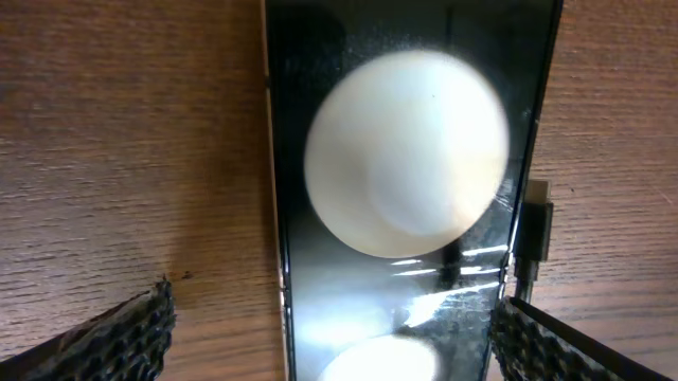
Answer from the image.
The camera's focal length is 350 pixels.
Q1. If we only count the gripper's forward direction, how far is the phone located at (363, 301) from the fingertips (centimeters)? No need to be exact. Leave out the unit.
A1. 1

